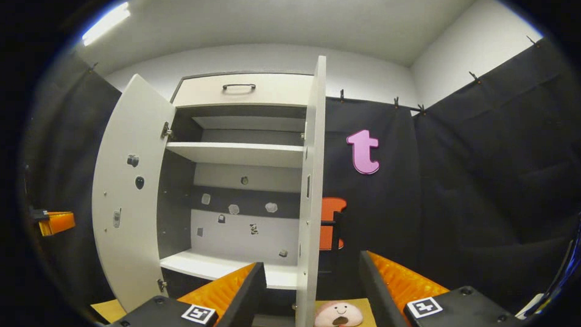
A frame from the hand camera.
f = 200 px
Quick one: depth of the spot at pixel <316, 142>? Approx. 11.6 inches.
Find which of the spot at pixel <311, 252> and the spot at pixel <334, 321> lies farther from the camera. The spot at pixel <334, 321>.
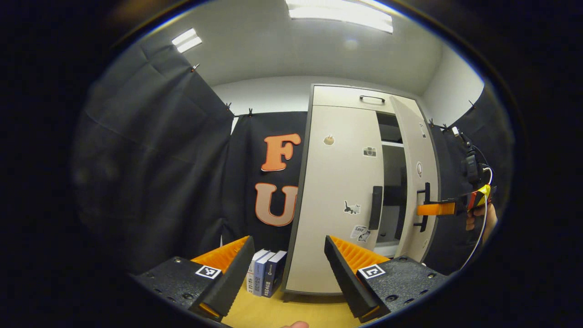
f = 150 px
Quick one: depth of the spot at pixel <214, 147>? Approx. 36.3 inches.
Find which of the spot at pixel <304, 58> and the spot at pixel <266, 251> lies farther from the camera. The spot at pixel <304, 58>.
